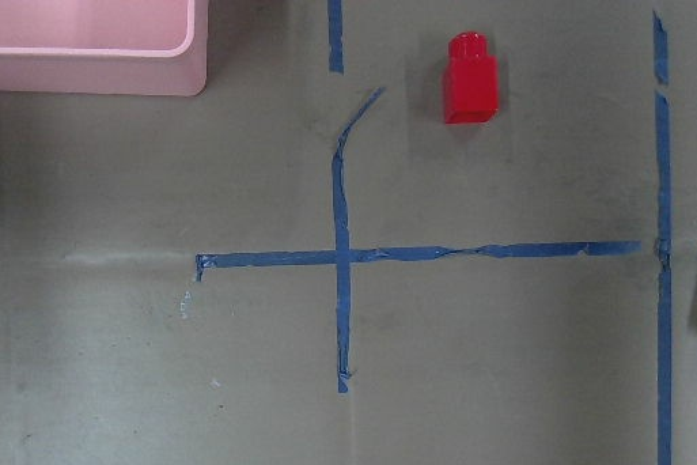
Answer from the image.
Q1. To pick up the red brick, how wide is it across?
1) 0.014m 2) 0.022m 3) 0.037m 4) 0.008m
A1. 3)

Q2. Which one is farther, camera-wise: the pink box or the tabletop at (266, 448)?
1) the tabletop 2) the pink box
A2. 1)

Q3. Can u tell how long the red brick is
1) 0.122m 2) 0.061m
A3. 2)

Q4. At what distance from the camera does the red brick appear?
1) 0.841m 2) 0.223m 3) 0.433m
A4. 3)

